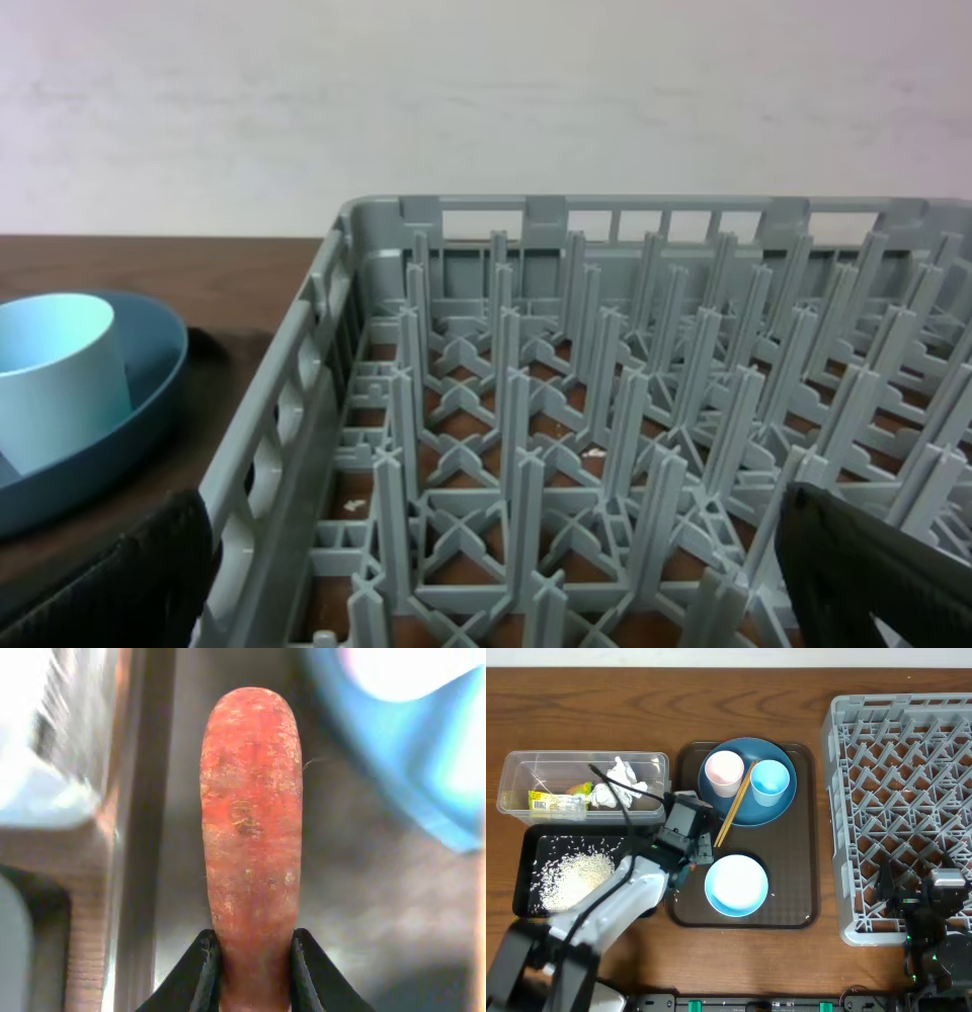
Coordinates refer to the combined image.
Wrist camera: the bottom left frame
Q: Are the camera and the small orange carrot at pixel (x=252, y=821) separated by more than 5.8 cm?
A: yes
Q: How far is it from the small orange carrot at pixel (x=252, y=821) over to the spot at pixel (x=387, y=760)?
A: A straight line from the small orange carrot at pixel (x=252, y=821) to the spot at pixel (x=387, y=760) would be 9.4 cm long.
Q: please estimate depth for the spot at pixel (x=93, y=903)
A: The estimated depth of the spot at pixel (x=93, y=903) from the camera is 13.4 cm.
